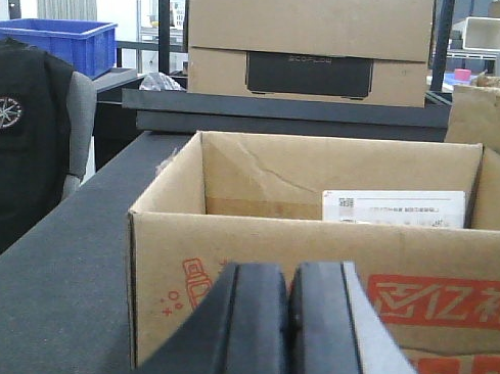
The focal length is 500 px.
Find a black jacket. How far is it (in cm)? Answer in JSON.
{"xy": [10, 134], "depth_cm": 110.9}
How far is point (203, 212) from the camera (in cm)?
39.9
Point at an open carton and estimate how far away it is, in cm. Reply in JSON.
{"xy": [272, 237], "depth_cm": 22.8}
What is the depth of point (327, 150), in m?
0.372
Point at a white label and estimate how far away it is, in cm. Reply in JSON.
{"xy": [394, 208], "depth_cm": 35.2}
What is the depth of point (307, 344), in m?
0.076
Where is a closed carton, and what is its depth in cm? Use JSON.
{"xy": [312, 15], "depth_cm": 95.1}
